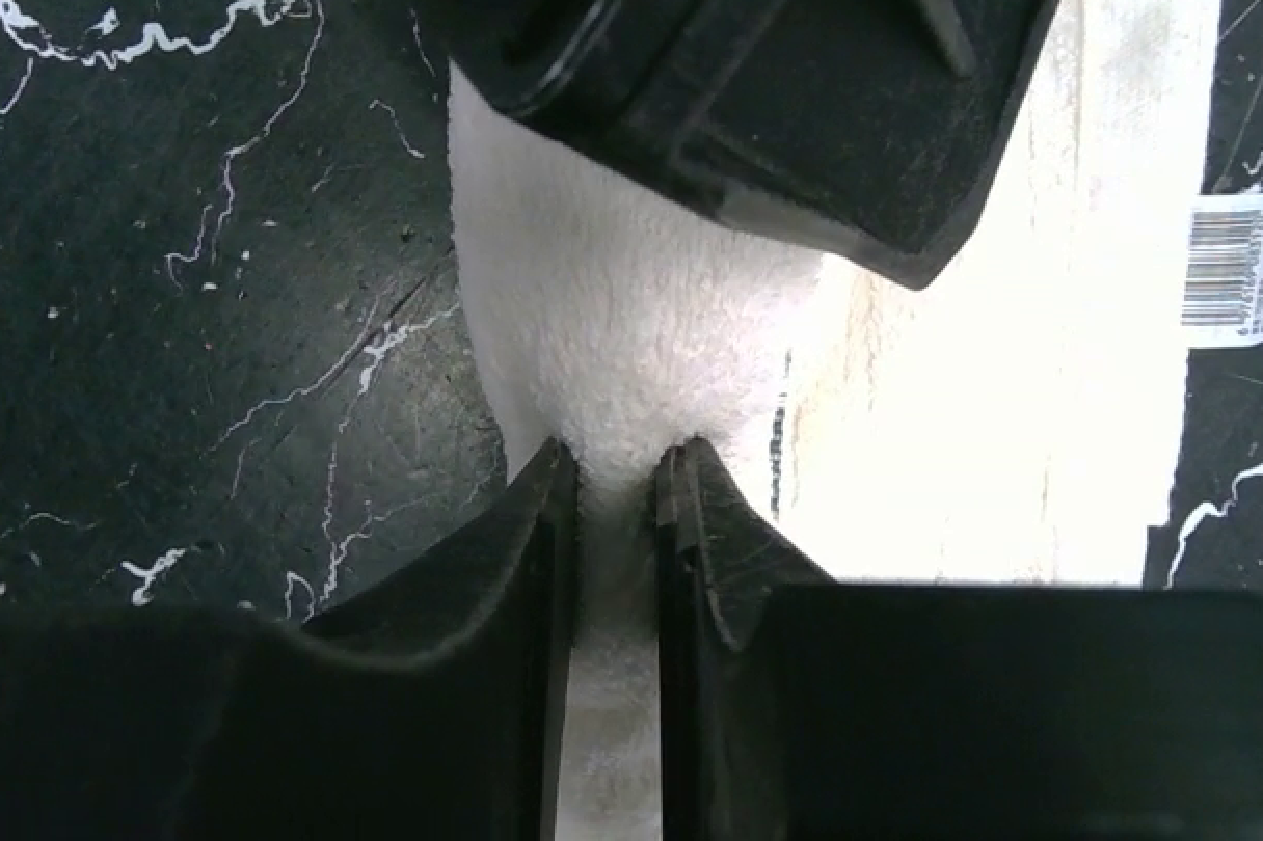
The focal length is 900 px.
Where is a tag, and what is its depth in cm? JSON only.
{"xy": [1243, 223], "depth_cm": 18.0}
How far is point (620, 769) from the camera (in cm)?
14.1
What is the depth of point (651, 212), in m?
0.130
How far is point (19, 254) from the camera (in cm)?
16.4
